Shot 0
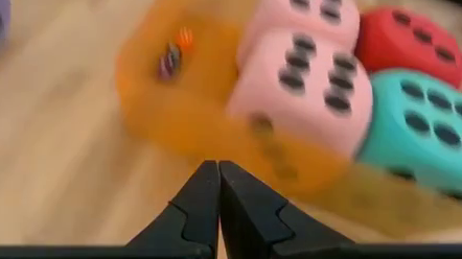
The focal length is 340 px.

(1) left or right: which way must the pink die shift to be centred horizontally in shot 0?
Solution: left
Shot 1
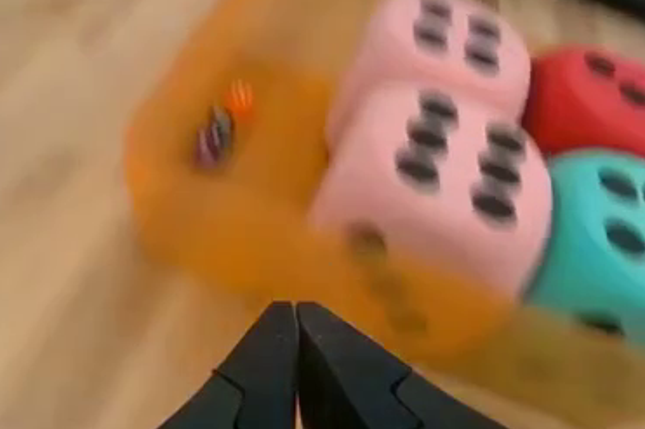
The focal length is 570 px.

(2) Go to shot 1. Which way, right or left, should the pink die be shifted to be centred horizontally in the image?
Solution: left
